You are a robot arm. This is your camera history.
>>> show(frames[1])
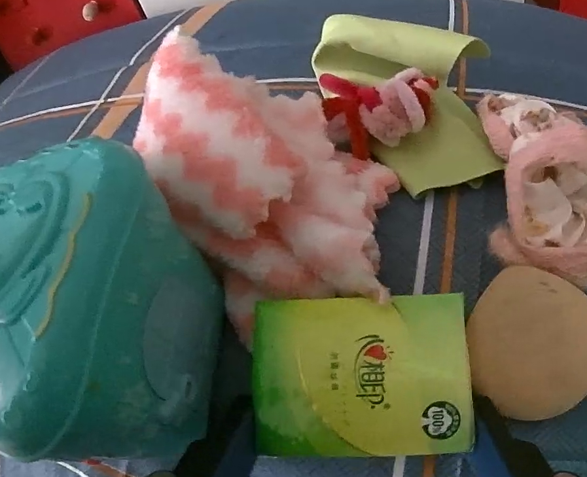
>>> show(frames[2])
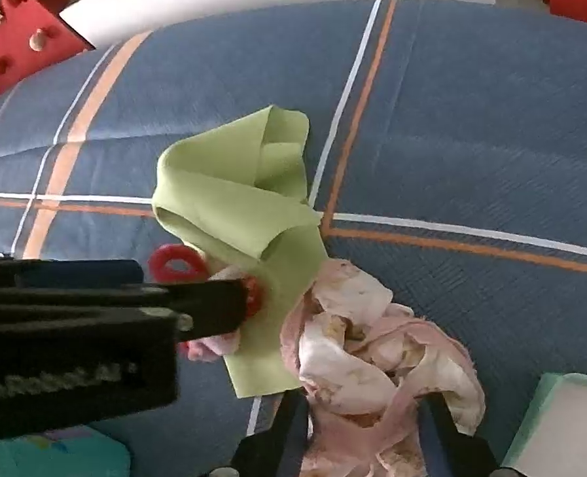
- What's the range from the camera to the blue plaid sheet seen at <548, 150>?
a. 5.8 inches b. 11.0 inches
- a
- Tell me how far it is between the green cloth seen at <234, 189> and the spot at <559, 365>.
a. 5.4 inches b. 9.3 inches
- a
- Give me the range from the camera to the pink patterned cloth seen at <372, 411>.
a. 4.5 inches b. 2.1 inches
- a
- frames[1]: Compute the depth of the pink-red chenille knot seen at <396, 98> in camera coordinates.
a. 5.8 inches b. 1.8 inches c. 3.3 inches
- a
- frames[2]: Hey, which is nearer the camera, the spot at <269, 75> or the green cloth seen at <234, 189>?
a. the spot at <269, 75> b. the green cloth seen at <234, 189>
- b
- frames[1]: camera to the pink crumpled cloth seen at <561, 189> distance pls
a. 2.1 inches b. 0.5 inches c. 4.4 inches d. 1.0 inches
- c
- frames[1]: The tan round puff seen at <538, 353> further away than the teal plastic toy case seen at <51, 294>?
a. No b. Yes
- b
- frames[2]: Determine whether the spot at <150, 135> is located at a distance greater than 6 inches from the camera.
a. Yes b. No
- a
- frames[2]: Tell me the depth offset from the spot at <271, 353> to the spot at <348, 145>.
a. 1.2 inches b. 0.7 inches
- a
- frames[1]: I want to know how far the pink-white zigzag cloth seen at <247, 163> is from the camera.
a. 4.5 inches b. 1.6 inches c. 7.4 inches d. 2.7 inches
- a
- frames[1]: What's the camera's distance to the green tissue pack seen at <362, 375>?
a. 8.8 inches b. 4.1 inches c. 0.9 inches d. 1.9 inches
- b
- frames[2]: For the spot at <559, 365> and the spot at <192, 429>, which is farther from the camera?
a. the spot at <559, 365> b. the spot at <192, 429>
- b
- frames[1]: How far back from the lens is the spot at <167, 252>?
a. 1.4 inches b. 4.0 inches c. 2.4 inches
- b
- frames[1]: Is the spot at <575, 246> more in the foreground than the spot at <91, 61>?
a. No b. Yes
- b
